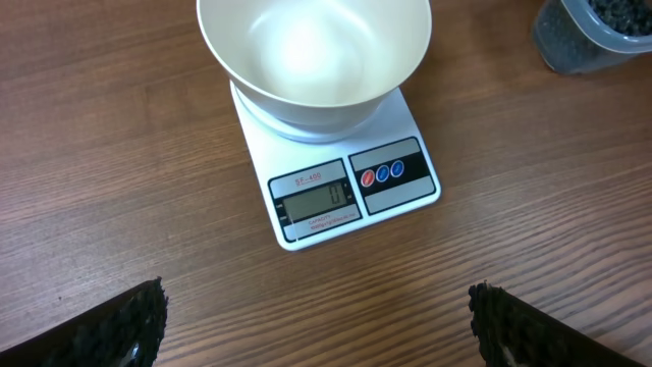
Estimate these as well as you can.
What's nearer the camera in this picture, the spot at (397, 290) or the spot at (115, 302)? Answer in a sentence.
When the spot at (397, 290) and the spot at (115, 302) are compared by distance to the camera, the closer is the spot at (115, 302).
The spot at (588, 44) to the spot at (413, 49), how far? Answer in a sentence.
The vector from the spot at (588, 44) to the spot at (413, 49) has a length of 20.1 cm.
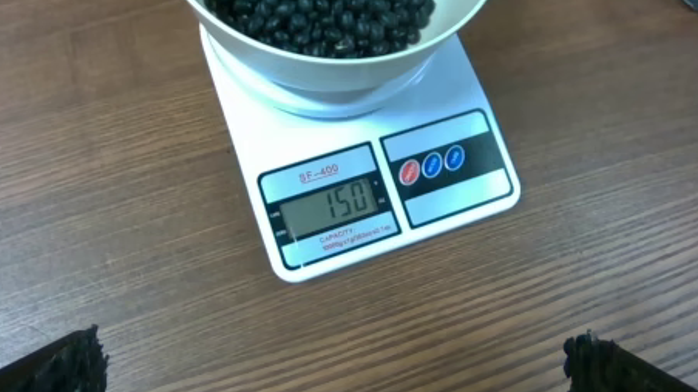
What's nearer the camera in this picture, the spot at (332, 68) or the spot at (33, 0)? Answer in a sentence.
When the spot at (332, 68) and the spot at (33, 0) are compared by distance to the camera, the closer is the spot at (332, 68).
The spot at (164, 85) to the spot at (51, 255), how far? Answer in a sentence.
The vector from the spot at (164, 85) to the spot at (51, 255) has a length of 11.7 cm.
